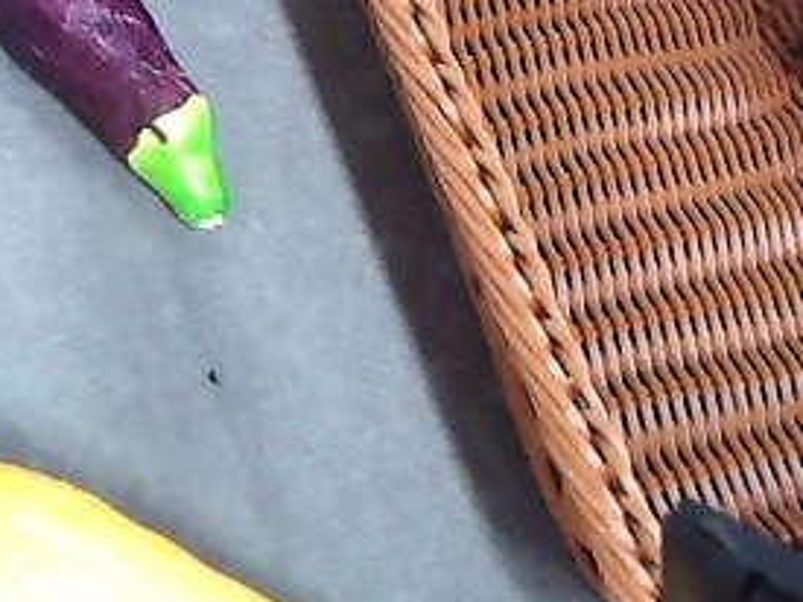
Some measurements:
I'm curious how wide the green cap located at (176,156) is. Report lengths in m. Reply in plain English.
Width-wise, the green cap located at (176,156) comes in at 0.02m.
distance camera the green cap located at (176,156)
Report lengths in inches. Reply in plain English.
Relative to the camera, the green cap located at (176,156) sits at a depth of 13in.
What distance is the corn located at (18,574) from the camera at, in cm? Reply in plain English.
The distance between the lens and the corn located at (18,574) is 27cm.
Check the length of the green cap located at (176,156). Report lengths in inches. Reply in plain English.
In the real world, the longest dimension of the green cap located at (176,156) is about 1in.
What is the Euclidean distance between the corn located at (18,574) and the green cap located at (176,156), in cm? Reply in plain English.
From the corn located at (18,574) to the green cap located at (176,156) it is 12cm.
